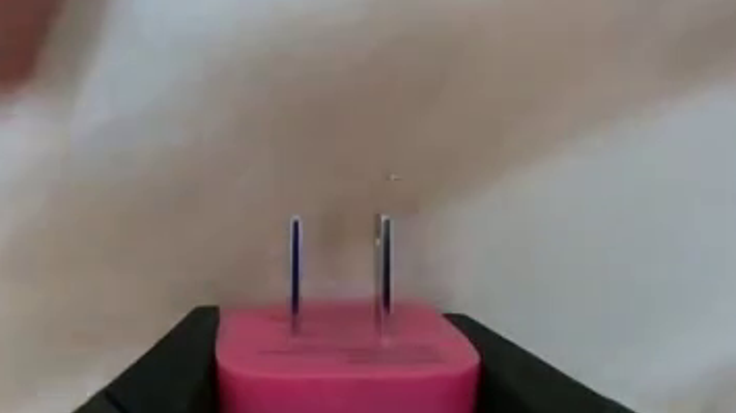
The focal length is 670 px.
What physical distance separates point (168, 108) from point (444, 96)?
1.71 inches

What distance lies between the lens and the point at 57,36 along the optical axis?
0.100m

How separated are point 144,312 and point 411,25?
0.063m

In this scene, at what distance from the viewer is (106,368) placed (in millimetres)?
109

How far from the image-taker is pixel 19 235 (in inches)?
4.10

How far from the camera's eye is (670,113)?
11.3 centimetres

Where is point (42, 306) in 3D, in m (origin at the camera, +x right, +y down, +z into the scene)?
(-0.055, 0.017, 0.106)

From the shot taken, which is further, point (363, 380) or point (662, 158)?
point (662, 158)

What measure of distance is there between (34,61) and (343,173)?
52 mm

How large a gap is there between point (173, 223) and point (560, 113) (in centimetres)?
6.4

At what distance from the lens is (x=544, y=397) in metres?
0.077

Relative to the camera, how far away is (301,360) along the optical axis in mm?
84

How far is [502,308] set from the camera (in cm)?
11.5

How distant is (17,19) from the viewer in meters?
0.096

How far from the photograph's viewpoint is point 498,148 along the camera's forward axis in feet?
0.363

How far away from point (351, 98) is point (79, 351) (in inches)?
2.45

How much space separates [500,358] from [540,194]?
34 millimetres

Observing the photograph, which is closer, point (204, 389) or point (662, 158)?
point (204, 389)

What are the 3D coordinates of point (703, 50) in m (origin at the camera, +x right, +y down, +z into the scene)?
(0.051, -0.024, 0.112)

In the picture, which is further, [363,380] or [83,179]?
[83,179]

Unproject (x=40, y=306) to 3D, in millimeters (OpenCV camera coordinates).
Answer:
(-55, 17, 106)
